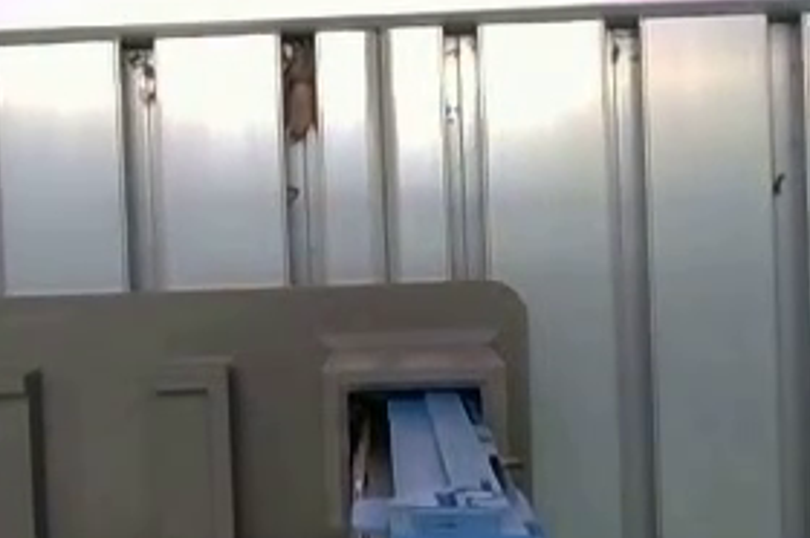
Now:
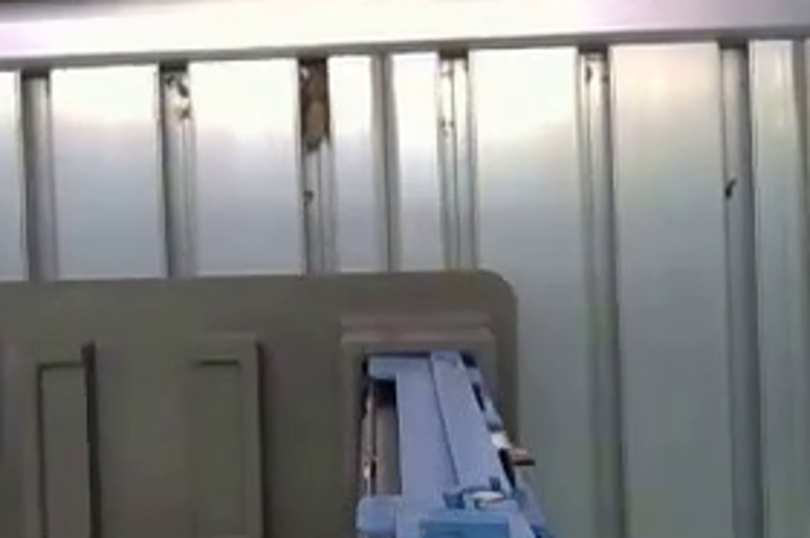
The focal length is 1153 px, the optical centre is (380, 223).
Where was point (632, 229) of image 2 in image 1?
[665, 231]
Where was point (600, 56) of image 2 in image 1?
[629, 32]
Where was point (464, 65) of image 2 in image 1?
[472, 42]
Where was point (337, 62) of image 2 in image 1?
[325, 38]
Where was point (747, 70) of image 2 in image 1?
[799, 48]
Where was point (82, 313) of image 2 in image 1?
[23, 336]
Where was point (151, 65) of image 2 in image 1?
[112, 41]
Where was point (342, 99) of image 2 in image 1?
[332, 82]
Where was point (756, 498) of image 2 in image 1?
out of view
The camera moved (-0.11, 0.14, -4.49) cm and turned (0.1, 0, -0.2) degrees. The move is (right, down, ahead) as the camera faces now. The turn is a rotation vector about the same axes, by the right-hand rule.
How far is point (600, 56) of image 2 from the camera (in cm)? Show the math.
Match in image 1: (629, 32)
Lens distortion: small
Corrected for the turn = (629, 32) rotated by (-0.1, 0, 0.2) degrees = (630, 35)
Disparity in x = 630 - 600 = 30 px
Pixels from centre = 630 - 380 = 250 px
Depth = (focal length * move right - pixels from centre * move ahead) / disparity = (1153 * (-0.11) - 250 * (-4.49)) / 30 = (-126.83 - (-1122.5)) / 30 = 995.67 / 30 = 33.2 cm
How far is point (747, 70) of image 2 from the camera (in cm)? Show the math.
Match in image 1: (799, 48)
Lens distortion: small
Corrected for the turn = (799, 48) rotated by (-0.1, 0, 0.2) degrees = (799, 52)
Disparity in x = 799 - 747 = 52 px
Pixels from centre = 799 - 380 = 419 px
Depth = (focal length * move right - pixels from centre * move ahead) / disparity = (1153 * (-0.11) - 419 * (-4.49)) / 52 = (-126.83 - (-1881.31)) / 52 = 1754.48 / 52 = 33.7 cm
